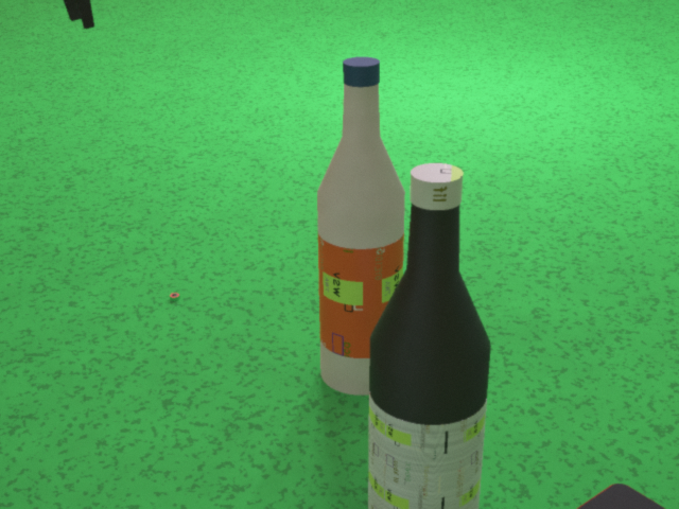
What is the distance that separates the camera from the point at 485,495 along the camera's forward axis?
0.74 metres

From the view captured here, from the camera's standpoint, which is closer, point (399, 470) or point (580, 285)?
point (399, 470)

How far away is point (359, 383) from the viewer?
85.6cm

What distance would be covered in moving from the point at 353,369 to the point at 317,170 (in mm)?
563

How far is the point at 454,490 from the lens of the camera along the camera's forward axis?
60.4cm

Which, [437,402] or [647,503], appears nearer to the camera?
[437,402]

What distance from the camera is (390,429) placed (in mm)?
590

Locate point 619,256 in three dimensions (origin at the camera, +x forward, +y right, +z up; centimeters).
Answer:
(110.9, 32.7, -0.2)

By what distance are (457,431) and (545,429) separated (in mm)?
258

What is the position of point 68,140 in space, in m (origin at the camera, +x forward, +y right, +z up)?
(1.490, -0.436, 0.184)

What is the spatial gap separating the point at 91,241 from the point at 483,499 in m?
0.63

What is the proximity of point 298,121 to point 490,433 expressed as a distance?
0.86 m

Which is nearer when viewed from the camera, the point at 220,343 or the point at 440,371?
the point at 440,371

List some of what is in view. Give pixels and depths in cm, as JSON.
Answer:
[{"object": "bottle", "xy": [358, 233], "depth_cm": 78.8}]

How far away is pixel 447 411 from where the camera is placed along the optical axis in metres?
0.57

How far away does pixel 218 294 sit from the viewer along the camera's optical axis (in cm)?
103.3

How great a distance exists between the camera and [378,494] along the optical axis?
24.55 inches

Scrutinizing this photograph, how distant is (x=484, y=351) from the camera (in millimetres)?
576
